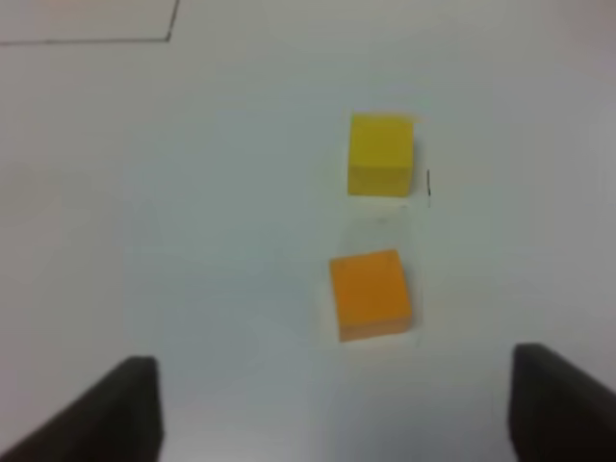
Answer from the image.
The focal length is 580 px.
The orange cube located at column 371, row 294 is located 207 mm from the end effector's fingertips.
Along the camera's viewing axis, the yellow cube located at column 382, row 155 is 365 mm out.
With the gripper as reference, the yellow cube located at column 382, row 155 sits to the right.
